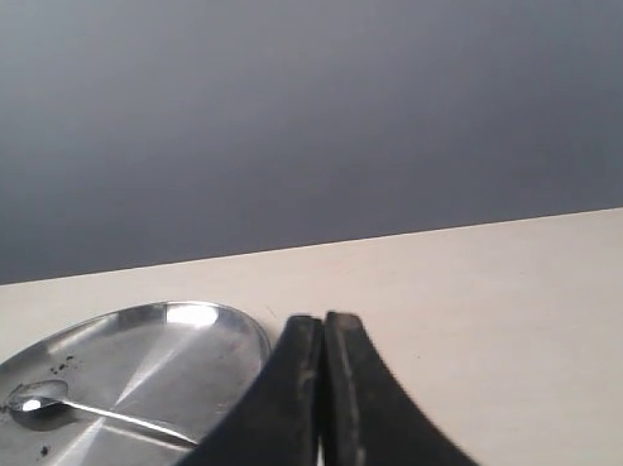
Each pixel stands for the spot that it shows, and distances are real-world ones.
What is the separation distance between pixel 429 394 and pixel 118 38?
0.61m

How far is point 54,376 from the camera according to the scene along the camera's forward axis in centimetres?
52.7

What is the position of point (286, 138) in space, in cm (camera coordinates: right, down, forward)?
(-3.4, -12.8, 83.3)

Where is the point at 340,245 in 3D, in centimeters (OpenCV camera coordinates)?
(3.2, 1.4, 69.3)

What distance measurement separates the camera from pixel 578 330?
481 millimetres

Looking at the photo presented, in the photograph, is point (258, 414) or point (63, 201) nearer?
point (258, 414)

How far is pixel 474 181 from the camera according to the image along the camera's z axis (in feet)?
2.72

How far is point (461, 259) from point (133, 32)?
1.656 feet

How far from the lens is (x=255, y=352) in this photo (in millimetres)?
505

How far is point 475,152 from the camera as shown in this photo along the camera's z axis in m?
0.81

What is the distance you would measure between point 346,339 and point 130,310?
0.52m

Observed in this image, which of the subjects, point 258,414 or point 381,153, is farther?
point 381,153

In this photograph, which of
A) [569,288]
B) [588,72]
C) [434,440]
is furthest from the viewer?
[588,72]

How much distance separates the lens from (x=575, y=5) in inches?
28.61

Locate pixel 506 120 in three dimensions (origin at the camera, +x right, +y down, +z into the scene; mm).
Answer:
(250, -145, 790)

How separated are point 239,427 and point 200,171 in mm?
804

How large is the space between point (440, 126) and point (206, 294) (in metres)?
0.38

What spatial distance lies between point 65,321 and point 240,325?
20.8 centimetres

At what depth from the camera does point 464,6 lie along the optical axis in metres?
0.74

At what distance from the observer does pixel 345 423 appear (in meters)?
0.08

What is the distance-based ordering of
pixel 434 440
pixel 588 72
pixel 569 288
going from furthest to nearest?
pixel 588 72 → pixel 569 288 → pixel 434 440

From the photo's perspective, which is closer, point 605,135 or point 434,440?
point 434,440

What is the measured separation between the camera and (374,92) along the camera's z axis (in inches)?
31.25
